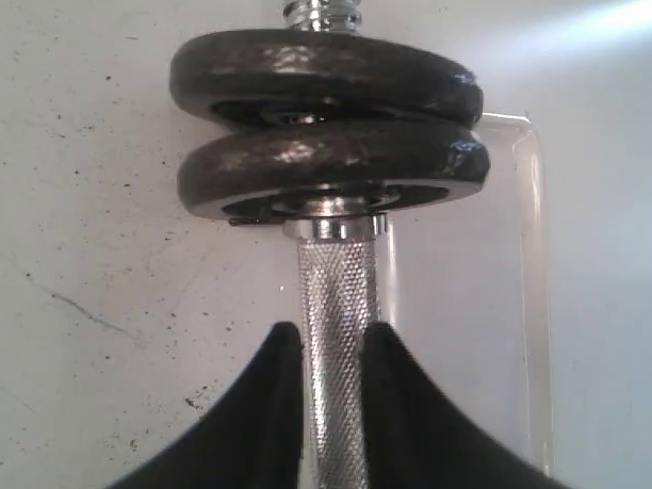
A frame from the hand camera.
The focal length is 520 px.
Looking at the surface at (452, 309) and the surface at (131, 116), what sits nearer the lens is the surface at (131, 116).
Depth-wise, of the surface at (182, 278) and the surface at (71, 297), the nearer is the surface at (71, 297).
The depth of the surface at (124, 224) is sixteen centimetres.
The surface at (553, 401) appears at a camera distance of thirty-seven centimetres.
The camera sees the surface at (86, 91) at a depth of fifteen centimetres.
